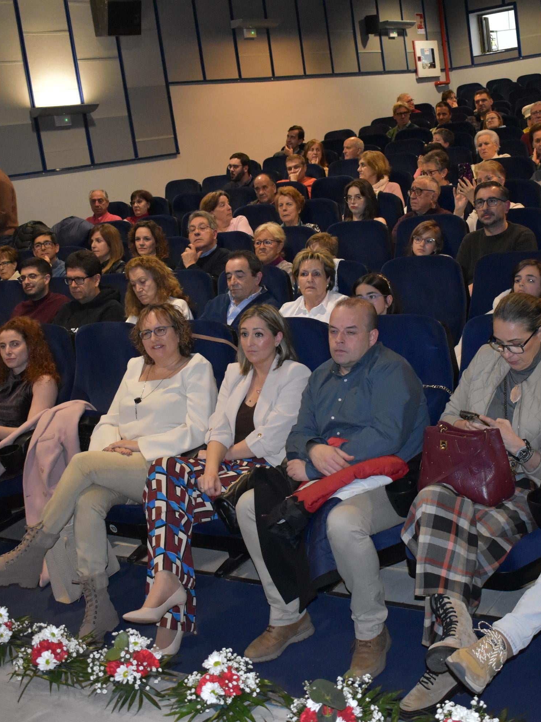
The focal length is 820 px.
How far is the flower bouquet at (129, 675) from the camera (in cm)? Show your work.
Endpoints: (127, 629), (127, 710)
Real size ≈ 24.3 cm
Apparent size = 710 − 629 = 81 px
Distance from the camera = focal length × real size ÷ apparent size = 820 × 24.3 ÷ 81 = 246.0 cm
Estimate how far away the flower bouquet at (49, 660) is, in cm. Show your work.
Endpoints: (13, 660), (86, 660)
Real size ≈ 22.9 cm
Apparent size = 86 − 13 = 73 px
Distance from the camera = focal length × real size ÷ apparent size = 820 × 22.9 ÷ 73 = 257.2 cm
